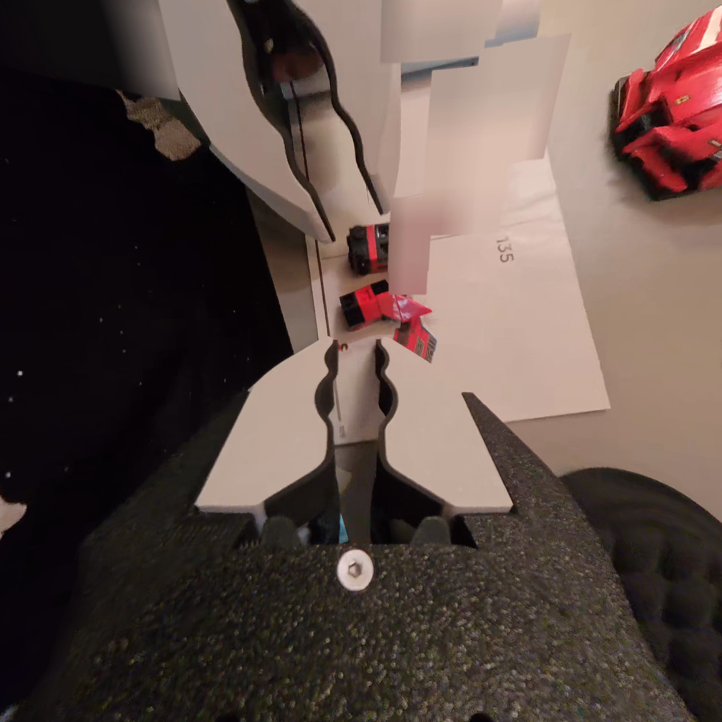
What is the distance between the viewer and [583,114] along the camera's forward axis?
0.499ft

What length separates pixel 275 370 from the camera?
0.342ft

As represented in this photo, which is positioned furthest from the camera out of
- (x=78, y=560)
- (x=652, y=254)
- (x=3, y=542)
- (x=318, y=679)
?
(x=652, y=254)

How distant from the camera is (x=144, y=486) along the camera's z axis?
0.220ft

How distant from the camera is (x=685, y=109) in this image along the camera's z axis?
126 mm

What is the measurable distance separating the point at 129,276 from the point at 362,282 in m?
0.11

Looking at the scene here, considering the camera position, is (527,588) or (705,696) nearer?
(527,588)

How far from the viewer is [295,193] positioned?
0.12m

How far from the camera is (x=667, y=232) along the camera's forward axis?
5.59 inches

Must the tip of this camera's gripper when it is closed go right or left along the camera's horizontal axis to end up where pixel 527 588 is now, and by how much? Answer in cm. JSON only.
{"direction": "right", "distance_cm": 2.8}

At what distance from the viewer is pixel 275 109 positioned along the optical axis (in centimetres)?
16.5

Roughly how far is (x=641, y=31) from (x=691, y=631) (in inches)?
10.55

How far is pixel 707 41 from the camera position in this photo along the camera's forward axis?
0.12 metres

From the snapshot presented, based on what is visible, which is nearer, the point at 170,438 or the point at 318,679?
the point at 318,679

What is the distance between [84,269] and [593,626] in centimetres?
19.0

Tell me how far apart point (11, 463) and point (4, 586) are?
0.04 m

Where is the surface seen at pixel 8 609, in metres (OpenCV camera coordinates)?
(-0.120, 0.085, 0.103)

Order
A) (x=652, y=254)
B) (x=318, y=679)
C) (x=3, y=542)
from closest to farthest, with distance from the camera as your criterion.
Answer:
(x=318, y=679)
(x=3, y=542)
(x=652, y=254)

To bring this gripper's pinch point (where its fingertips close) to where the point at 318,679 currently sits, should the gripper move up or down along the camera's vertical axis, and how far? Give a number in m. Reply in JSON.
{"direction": "down", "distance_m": 0.050}

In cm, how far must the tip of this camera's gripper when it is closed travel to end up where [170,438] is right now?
10.1

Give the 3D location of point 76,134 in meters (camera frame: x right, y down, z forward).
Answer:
(-0.132, -0.105, 0.140)

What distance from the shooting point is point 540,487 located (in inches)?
2.69

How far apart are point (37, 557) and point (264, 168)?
0.16 m

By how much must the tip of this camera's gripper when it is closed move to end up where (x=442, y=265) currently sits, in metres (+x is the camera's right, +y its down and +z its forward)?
(0.042, -0.039, 0.006)

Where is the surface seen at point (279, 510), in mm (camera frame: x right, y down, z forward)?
(-17, 32, 65)

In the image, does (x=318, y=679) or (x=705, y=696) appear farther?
(x=705, y=696)

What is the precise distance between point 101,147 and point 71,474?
15.2 cm
